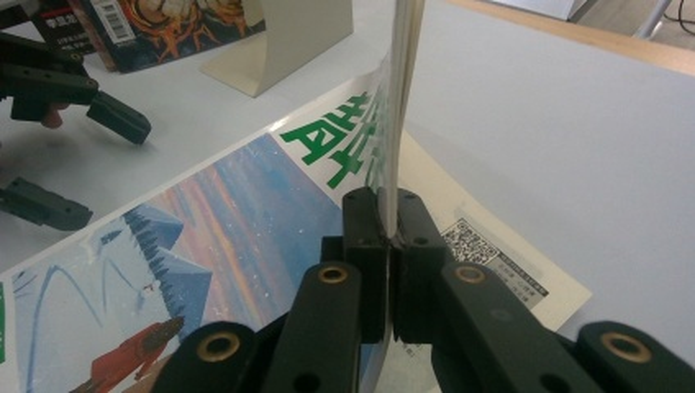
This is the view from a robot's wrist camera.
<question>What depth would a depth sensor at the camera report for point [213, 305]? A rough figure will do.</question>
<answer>19 centimetres</answer>
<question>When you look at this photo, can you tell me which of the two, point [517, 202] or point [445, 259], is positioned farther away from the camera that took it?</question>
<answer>point [517, 202]</answer>
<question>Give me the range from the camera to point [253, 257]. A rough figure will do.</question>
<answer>21 centimetres</answer>
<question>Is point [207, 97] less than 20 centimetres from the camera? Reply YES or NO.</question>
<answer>NO</answer>
